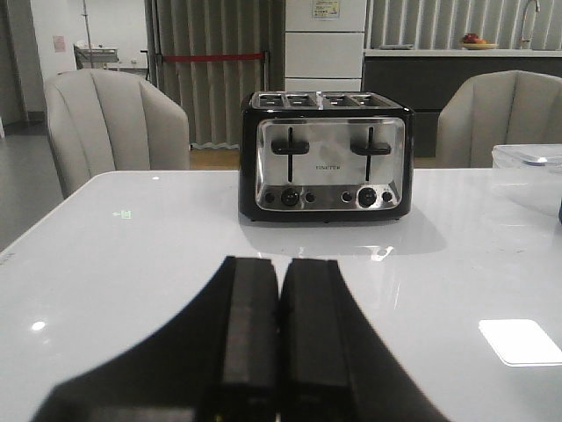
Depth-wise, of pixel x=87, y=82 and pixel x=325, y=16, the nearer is pixel x=87, y=82.
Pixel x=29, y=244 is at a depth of 59.4 centimetres.
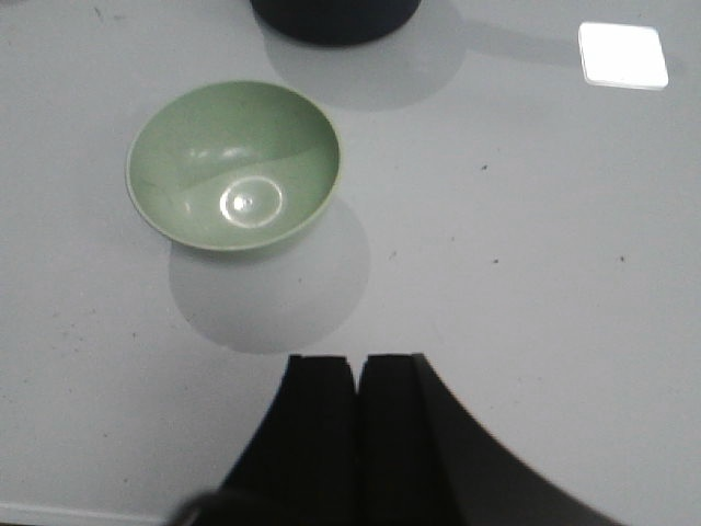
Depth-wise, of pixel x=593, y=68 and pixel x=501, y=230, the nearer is pixel x=501, y=230.
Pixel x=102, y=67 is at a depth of 44.7 centimetres.
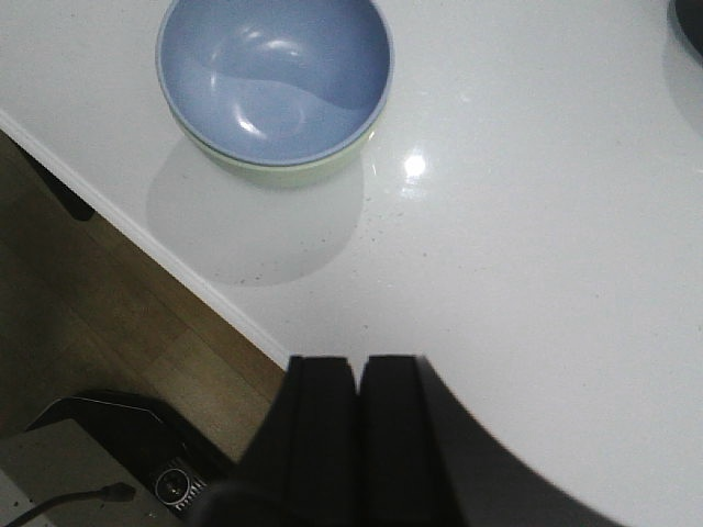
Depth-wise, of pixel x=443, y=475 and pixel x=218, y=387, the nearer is pixel x=443, y=475.
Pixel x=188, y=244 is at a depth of 34.3 centimetres.
